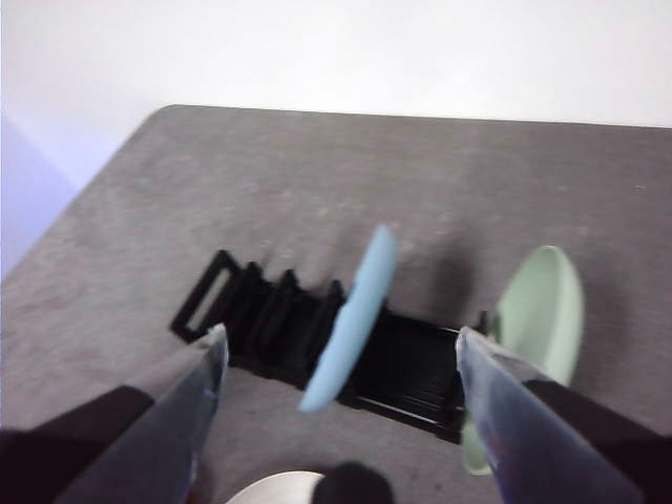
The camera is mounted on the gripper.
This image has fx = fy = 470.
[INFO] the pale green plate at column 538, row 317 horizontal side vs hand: right
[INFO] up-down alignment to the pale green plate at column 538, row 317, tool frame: 13.9 cm down
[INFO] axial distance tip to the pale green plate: 26.1 cm
